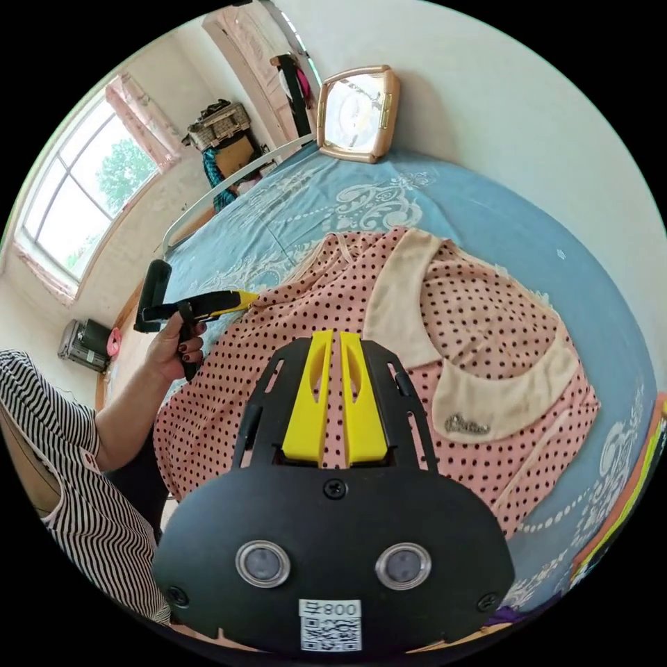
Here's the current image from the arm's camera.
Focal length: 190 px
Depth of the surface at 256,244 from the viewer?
around 48.2 centimetres
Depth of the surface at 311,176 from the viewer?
around 58.0 centimetres
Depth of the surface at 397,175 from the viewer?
around 43.6 centimetres
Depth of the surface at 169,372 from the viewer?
around 26.3 centimetres
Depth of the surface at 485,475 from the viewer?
around 16.6 centimetres
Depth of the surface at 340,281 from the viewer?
around 32.9 centimetres
